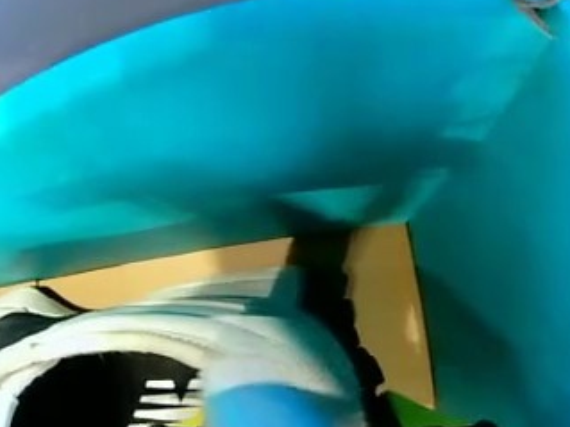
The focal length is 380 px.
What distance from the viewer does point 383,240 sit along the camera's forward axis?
170 mm

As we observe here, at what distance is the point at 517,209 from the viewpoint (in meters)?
0.068

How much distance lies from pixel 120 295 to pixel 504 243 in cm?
17.7

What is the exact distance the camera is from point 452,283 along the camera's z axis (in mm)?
120

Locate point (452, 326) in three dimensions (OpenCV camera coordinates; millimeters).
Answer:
(61, 41, 125)

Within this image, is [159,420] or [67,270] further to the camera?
[67,270]

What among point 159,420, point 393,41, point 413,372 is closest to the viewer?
point 393,41

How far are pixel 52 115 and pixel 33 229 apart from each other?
2.72 inches

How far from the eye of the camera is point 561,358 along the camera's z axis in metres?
0.054

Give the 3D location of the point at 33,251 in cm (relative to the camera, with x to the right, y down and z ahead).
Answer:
(-10.1, 1.2, 12.6)

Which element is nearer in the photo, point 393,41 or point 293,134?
point 393,41

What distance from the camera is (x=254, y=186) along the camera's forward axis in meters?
0.102

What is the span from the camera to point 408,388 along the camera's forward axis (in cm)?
15.7

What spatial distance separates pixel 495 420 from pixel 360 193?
84 millimetres

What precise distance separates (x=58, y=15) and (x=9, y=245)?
22.2cm

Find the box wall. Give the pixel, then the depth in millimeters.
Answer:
(288,115), 68 millimeters

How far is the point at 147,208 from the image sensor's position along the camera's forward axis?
0.105 meters

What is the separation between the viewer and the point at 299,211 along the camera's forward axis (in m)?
0.134
